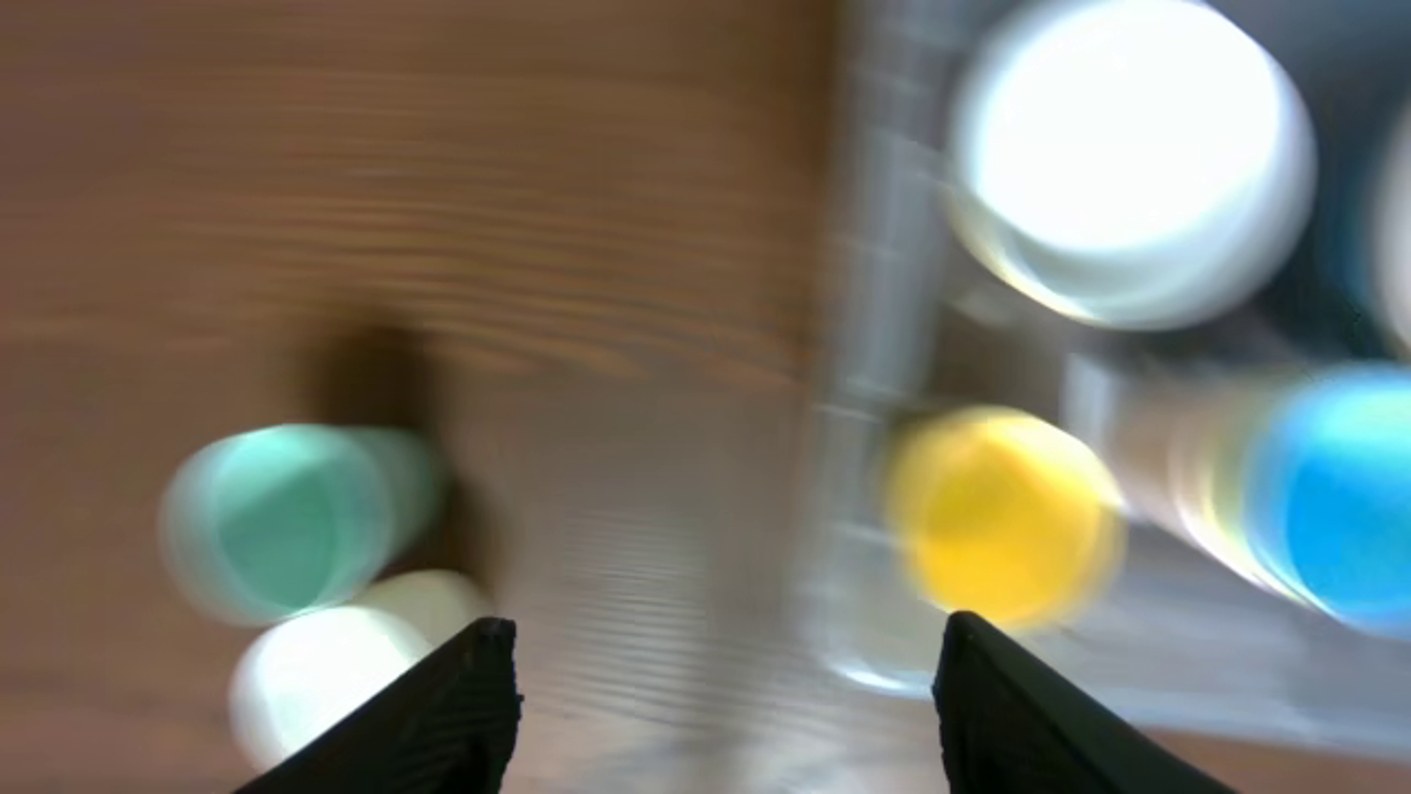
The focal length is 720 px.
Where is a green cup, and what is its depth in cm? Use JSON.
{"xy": [300, 499], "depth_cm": 31.3}
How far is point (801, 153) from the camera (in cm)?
35.4
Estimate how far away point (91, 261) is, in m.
0.377
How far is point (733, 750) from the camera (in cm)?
37.2
